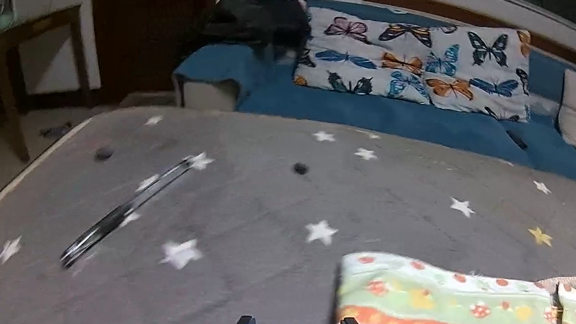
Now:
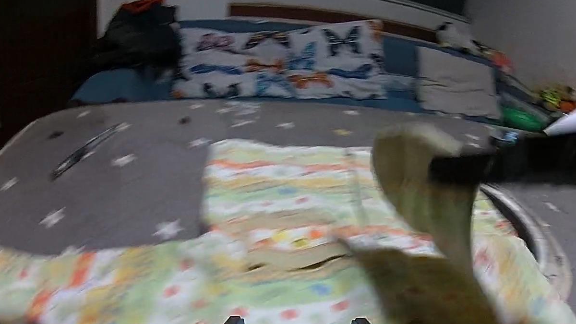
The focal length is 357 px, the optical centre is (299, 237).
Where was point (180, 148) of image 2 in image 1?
[297, 242]
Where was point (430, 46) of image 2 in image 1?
out of view
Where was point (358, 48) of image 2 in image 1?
[503, 60]
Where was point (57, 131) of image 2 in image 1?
[104, 150]
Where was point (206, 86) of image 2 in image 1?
[334, 76]
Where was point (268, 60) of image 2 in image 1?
[405, 57]
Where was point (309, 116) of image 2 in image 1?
[497, 188]
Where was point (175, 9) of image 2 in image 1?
out of view
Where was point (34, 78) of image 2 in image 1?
[141, 40]
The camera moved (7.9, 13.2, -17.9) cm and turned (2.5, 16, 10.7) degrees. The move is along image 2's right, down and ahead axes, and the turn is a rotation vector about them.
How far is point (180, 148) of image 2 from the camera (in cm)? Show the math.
Same point in image 1: (297, 242)
Lens distortion: too large to triangulate
Estimated depth: about 41.5 cm
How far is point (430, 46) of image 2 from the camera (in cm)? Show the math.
Same point in image 1: out of view, so can't triangulate
Estimated depth: about 195.9 cm
